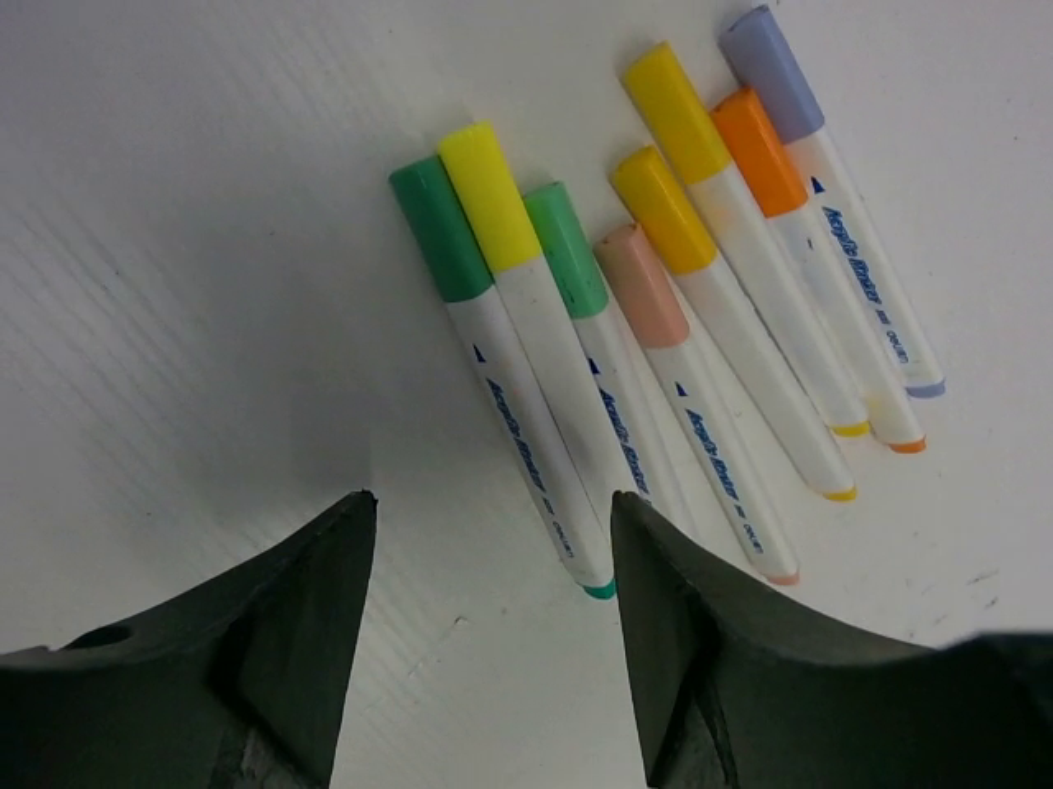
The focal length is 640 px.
the yellow cap at [473, 160] measured length (centimeters) ... 3
the green cap at [425, 196] end-to-end length (centimeters) ... 3
true distance the yellow cap at [473, 160] to the blue-grey cap at [754, 48] (centimeters) ... 7
